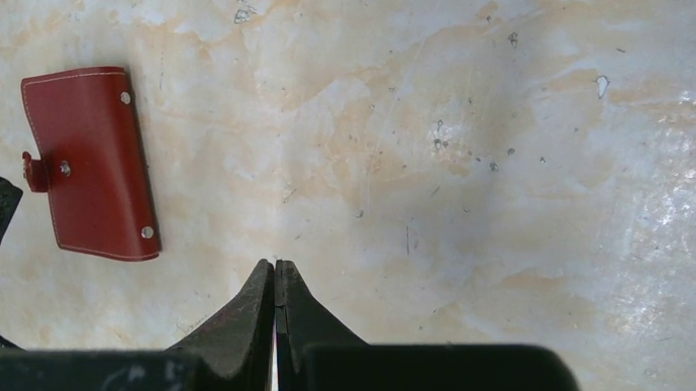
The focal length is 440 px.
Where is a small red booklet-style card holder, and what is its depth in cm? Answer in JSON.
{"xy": [88, 171], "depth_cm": 24.0}
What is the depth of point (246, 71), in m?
0.197
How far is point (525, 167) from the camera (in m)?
0.150
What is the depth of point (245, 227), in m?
0.217
